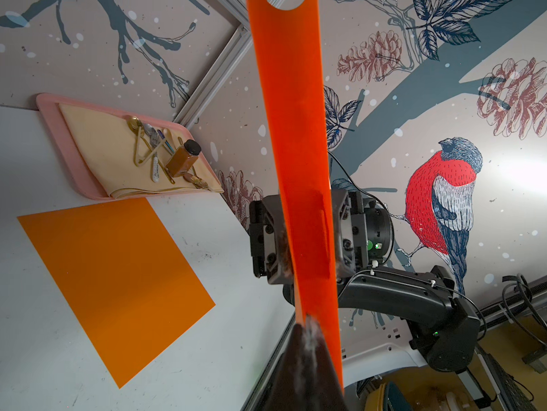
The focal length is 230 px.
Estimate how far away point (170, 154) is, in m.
0.69
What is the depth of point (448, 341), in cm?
31.6
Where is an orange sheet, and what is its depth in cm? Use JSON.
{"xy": [133, 290], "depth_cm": 42.0}
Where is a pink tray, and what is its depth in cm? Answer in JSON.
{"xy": [85, 182], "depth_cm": 46.0}
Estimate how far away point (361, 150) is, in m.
0.67
